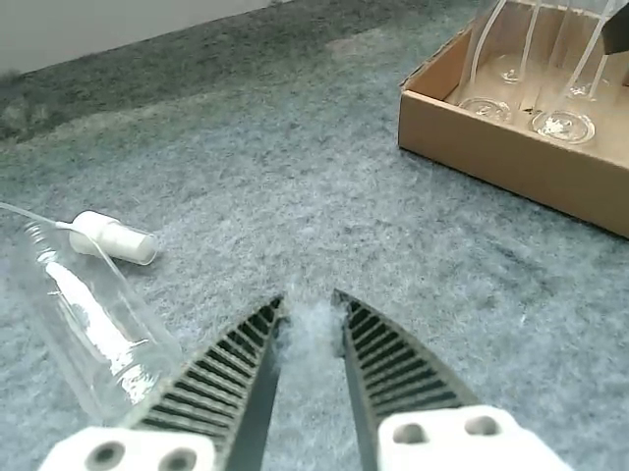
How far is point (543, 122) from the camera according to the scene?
11.60 inches

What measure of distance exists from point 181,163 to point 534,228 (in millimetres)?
218

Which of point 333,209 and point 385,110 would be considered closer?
point 333,209

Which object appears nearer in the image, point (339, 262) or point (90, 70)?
point (339, 262)

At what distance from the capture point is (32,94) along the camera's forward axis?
0.36 metres

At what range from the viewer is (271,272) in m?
0.23

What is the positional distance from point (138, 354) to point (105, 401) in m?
0.02

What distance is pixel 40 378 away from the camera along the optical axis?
0.20 metres

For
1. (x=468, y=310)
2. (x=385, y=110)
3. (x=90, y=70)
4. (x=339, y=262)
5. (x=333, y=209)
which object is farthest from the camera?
(x=90, y=70)

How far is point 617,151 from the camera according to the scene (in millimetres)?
274

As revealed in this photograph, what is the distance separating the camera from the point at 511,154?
0.24m

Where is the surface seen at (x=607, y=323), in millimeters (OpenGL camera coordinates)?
(134, -41, -203)

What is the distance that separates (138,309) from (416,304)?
5.45 inches

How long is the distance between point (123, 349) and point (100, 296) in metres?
0.04

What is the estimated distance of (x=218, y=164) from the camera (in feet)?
0.95

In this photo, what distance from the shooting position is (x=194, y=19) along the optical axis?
41.4 centimetres

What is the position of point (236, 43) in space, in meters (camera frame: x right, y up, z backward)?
(-0.068, 0.168, -0.390)
